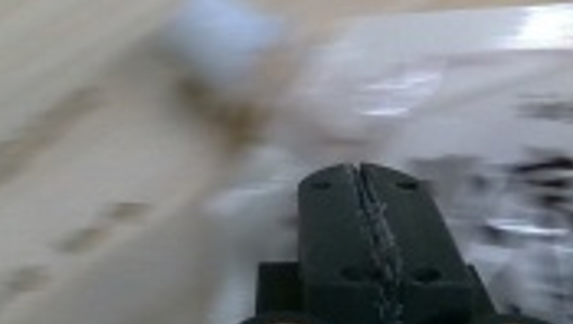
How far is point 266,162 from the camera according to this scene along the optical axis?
0.495 feet

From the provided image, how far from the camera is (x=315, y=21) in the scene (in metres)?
0.163

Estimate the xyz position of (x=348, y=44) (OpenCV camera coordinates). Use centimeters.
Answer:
(1.4, -2.7, 16.2)

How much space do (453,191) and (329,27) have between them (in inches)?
1.84

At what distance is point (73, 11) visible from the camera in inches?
6.33

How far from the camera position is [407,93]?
15.9cm

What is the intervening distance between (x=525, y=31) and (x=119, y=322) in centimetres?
11.2

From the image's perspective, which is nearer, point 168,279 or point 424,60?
point 168,279

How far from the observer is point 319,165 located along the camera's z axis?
15.2 cm

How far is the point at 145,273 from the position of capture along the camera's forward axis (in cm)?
14.1

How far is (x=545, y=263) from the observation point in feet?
0.482

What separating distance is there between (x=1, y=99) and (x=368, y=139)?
0.258ft

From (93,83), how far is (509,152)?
9.2 centimetres

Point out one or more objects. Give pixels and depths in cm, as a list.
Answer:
- blurred pouch [535,132]: 15.7 cm

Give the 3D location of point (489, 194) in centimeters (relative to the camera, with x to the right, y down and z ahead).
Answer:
(4.4, 0.7, 15.2)

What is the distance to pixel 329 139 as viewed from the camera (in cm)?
15.4
